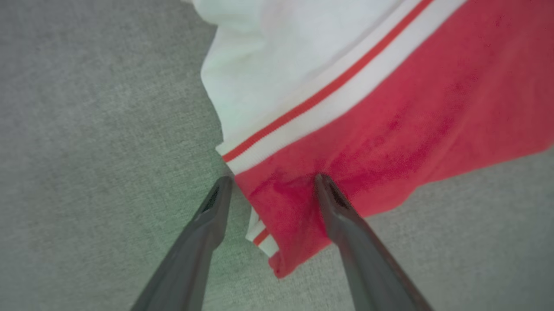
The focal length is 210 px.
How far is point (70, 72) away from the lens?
0.100 meters

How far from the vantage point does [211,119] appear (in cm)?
10.0

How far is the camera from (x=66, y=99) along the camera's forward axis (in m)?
0.102

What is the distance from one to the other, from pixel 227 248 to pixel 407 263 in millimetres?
100

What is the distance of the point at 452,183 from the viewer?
4.38 inches

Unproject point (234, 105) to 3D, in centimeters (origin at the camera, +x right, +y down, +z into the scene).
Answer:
(-1.8, -2.0, 9.9)

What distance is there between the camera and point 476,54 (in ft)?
0.331

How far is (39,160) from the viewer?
10.5cm

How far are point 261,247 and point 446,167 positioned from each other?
0.108m

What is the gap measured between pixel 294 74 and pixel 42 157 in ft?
0.443

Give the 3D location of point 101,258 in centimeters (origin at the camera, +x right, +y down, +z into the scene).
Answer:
(-9.2, 5.9, 10.9)

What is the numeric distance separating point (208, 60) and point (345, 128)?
0.071 metres

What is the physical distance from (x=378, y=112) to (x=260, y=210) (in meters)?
0.076

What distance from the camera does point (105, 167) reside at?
0.341 ft

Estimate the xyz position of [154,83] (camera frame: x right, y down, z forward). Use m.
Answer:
(-0.056, -0.031, 0.099)

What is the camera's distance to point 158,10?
3.79 inches

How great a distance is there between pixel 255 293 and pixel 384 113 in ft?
0.381

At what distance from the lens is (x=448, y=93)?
0.106 m
